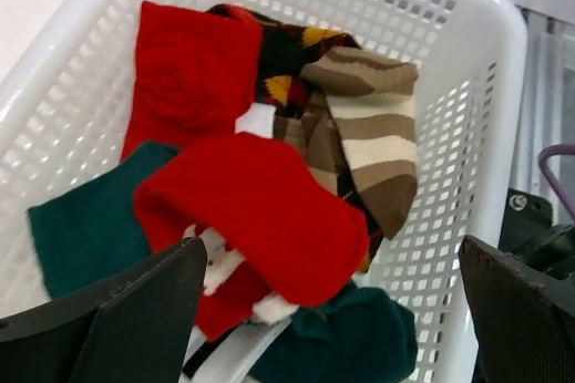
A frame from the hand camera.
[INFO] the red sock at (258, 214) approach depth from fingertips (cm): 6.1
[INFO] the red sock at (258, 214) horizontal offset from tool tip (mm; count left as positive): +37
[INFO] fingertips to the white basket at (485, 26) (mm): 235
